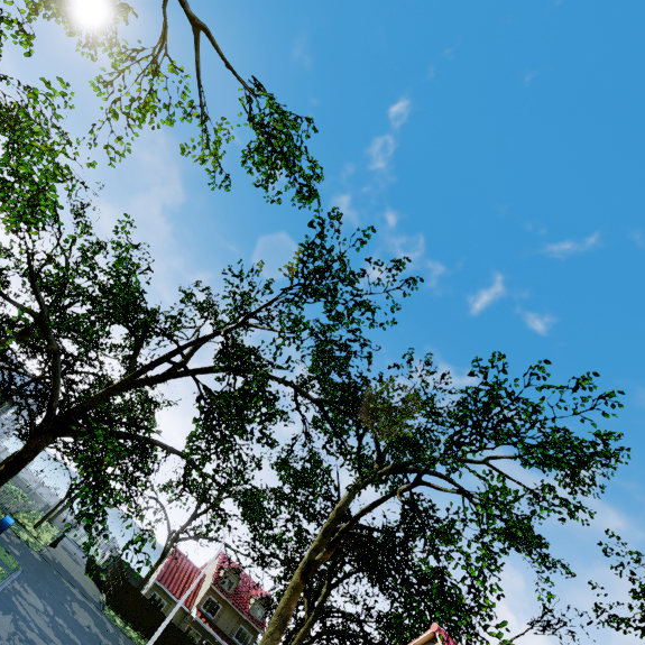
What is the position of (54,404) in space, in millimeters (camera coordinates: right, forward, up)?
(-6868, 9288, -2104)

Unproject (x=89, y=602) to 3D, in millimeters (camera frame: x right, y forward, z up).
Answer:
(-18340, 28507, -22110)

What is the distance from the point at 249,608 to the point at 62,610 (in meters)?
26.6

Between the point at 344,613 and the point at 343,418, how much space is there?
27261mm

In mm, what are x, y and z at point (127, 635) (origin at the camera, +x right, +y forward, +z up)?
(-15833, 29409, -25479)

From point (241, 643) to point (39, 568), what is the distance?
25870mm

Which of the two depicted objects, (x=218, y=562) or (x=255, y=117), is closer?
(x=255, y=117)

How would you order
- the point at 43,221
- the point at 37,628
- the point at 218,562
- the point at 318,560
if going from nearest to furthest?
the point at 43,221, the point at 37,628, the point at 318,560, the point at 218,562

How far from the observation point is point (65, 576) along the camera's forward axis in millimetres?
29813

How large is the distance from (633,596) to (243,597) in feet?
130

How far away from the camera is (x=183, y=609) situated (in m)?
39.6

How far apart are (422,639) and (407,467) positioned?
50.1 ft

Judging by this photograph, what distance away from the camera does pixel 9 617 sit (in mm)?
15767

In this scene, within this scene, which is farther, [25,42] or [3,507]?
[3,507]

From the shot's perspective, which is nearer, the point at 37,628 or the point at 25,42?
the point at 25,42

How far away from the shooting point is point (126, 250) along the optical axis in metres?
10.3

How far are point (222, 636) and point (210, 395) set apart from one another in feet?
149

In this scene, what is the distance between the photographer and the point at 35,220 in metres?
6.47

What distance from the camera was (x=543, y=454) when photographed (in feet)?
56.3

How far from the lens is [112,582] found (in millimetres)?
38255

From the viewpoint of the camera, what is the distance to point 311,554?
76.1 ft

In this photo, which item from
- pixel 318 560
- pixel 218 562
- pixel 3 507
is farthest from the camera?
pixel 218 562

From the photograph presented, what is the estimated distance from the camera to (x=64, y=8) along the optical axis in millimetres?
9358
